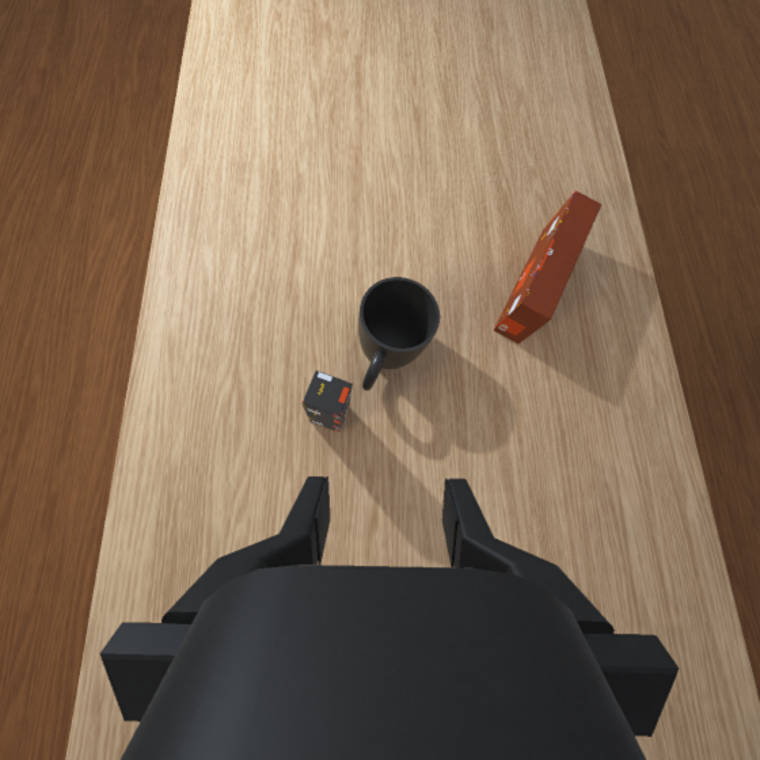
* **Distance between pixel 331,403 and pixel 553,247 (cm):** 27.2
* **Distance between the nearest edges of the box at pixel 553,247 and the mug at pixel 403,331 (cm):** 8.1
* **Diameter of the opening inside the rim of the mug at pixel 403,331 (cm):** 6.6
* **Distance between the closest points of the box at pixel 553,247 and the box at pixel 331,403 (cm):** 18.0
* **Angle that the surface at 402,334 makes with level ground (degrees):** 0
